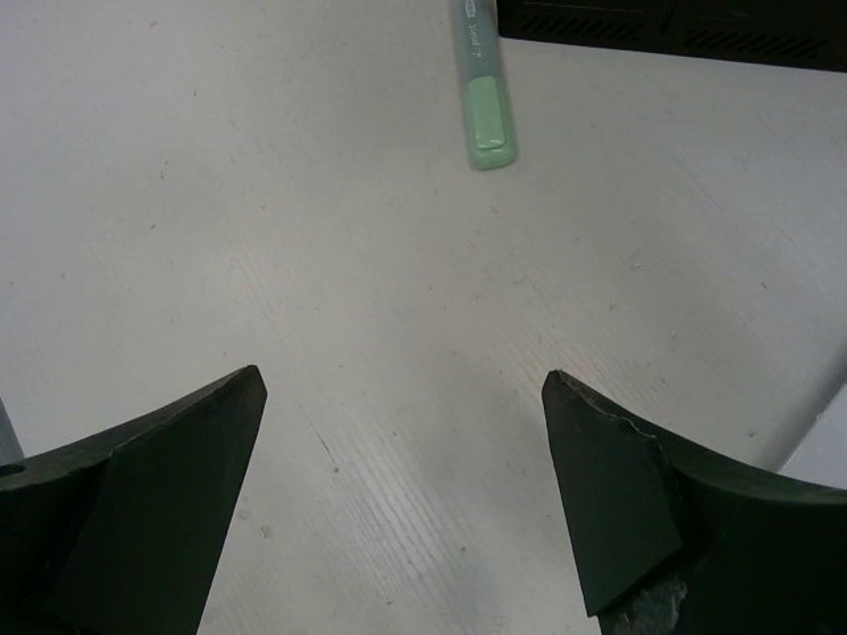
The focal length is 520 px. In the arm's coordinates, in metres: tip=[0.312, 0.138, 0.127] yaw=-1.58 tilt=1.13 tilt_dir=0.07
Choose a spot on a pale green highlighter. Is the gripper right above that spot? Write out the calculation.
Pale green highlighter: pixel (490, 128)
Where the gripper would land: (449, 410)
Error right in the picture ≈ 0.025 m
Error up in the picture ≈ 0.140 m
Picture right, in the arm's axes = (cos(yaw), sin(yaw)) = (cos(-1.58), sin(-1.58)) = (-0.009, -1.000)
Picture up, in the arm's axes = (-sin(yaw), cos(yaw)) = (1.000, -0.009)
Move = error right * picture right + error up * picture up = 0.025 * (-0.009, -1.000) + 0.140 * (1.000, -0.009) = (0.140, -0.026) m
Target = tip + move = (0.312, 0.138) + (0.140, -0.026) = (0.452, 0.112) m
Length of the move = sqrt(0.140^2 + (-0.026)^2) = 0.142 m
Lined up (within 0.02 m)? 0.142 >= 0.02, so no
